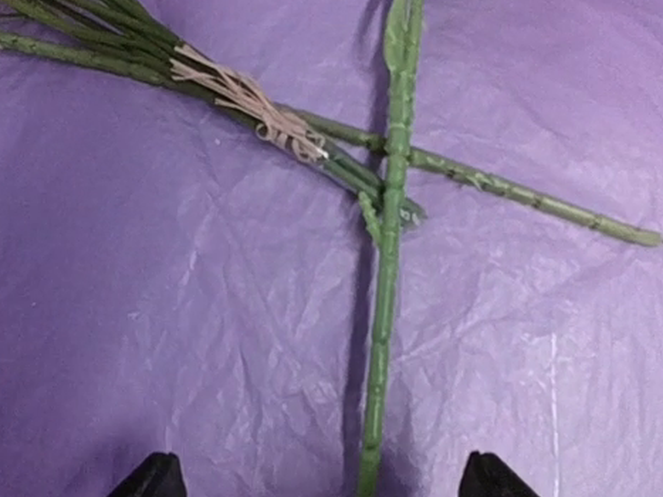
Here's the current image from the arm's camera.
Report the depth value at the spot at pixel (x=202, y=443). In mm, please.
approx. 112 millimeters

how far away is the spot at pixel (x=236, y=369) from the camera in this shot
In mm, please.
approx. 117 millimeters

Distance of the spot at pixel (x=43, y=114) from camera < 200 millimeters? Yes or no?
yes

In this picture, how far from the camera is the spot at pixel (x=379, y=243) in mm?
approx. 126 millimeters

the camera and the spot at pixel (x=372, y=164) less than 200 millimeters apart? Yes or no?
yes

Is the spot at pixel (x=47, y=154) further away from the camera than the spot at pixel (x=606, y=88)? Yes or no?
no

